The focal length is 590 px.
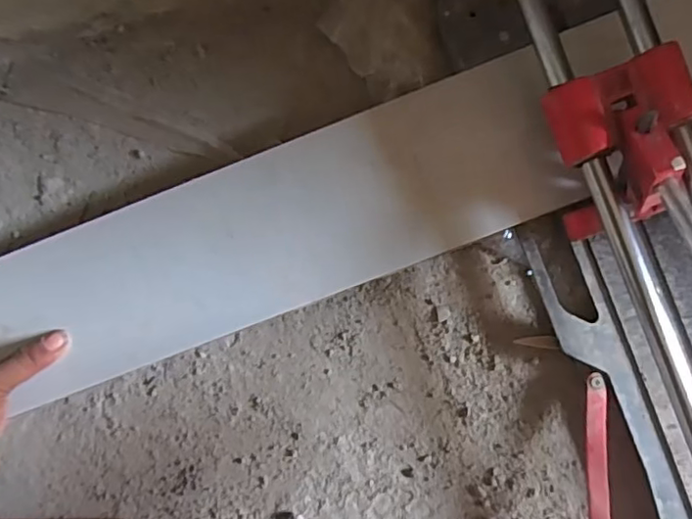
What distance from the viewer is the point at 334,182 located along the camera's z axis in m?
0.43

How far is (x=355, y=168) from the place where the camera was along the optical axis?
43.0 centimetres

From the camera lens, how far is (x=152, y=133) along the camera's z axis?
475 millimetres

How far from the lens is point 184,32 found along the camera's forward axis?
47.6cm

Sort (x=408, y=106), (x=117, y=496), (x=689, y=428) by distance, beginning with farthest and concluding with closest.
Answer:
1. (x=117, y=496)
2. (x=408, y=106)
3. (x=689, y=428)

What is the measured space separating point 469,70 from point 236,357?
0.896 ft

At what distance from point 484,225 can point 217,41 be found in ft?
0.81

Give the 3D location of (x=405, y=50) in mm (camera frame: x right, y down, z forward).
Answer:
(43, -147, 430)

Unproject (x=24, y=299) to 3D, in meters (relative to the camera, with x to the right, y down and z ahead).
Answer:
(-0.237, 0.031, 0.456)

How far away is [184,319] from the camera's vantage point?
1.454 ft

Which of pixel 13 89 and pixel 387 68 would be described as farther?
pixel 13 89

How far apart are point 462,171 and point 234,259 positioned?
17.6 cm

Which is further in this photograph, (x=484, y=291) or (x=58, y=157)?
(x=58, y=157)

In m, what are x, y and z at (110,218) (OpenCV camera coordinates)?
(-0.171, -0.028, 0.448)

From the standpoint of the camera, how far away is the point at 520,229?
1.387 ft

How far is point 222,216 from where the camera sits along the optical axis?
438 mm

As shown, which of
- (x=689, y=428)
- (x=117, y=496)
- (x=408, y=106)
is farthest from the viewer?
(x=117, y=496)

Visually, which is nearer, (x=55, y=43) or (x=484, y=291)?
(x=484, y=291)

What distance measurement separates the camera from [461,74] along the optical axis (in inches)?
16.65

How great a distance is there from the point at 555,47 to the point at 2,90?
16.35 inches

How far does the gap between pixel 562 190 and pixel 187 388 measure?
0.32 meters

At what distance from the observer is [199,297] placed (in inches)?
17.37

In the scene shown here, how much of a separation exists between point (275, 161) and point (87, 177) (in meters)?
0.16
